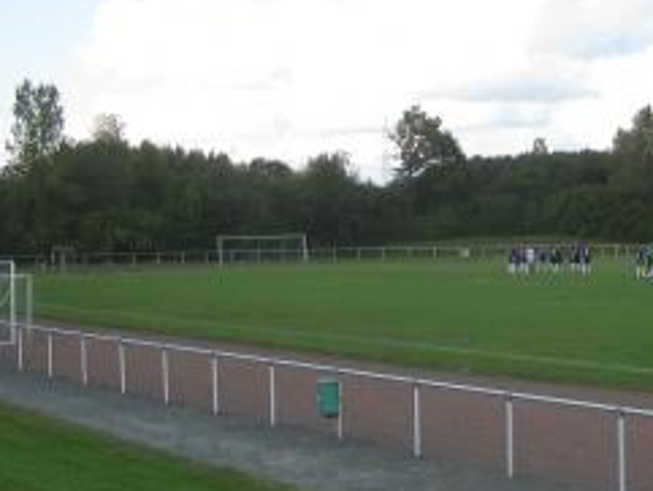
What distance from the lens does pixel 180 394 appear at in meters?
26.4

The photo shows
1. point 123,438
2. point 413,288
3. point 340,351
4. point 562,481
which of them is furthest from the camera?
point 413,288

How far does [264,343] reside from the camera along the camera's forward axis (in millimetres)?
38331

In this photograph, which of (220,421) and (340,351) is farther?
(340,351)

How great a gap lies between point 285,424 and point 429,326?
20.1 m

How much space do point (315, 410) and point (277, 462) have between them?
483 centimetres

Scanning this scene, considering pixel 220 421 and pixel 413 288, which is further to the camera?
pixel 413 288

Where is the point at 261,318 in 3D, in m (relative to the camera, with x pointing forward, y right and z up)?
(47.31, -1.86, -2.10)

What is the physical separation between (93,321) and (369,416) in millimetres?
24914

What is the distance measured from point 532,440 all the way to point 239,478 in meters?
4.17

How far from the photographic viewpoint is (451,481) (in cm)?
1716

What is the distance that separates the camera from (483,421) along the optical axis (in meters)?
21.9

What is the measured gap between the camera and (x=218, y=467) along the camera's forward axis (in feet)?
60.0

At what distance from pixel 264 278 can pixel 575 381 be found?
51785mm

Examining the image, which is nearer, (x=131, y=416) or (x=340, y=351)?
(x=131, y=416)

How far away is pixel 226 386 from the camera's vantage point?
26.9 metres

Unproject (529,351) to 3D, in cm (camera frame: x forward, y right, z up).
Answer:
(3420, 421, -219)

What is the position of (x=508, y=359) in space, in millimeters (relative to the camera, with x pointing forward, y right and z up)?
(32014, 3520, -2211)

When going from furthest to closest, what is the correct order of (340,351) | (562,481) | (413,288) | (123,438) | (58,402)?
(413,288) → (340,351) → (58,402) → (123,438) → (562,481)

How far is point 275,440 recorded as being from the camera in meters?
20.5

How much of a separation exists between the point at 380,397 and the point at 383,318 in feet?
67.9

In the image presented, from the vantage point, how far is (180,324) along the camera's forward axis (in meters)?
45.4

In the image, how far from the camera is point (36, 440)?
1926 cm
